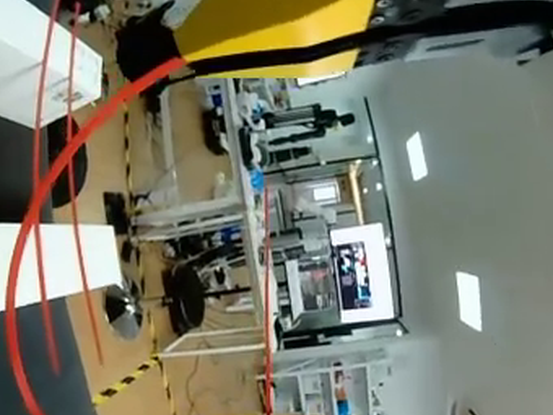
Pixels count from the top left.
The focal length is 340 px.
<question>Given the spot at x=212, y=350 and the spot at x=353, y=235, return the one closer to the camera. Answer in JSON.</question>
<answer>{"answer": "spot at x=212, y=350"}</answer>
<question>Is the camera closer to the spot at x=474, y=228 than to the spot at x=298, y=353? Answer in JSON.</question>
<answer>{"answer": true}</answer>
<question>Quick one: depth of the spot at x=238, y=318? Report lengths in feet. Answer in JSON.</question>
<answer>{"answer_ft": 12.0}</answer>
